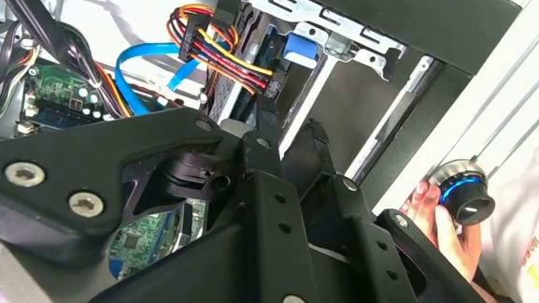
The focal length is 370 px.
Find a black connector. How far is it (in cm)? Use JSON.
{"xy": [198, 21], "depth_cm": 18.2}
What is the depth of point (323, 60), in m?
0.197
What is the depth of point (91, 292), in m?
0.064
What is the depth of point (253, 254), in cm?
7.3
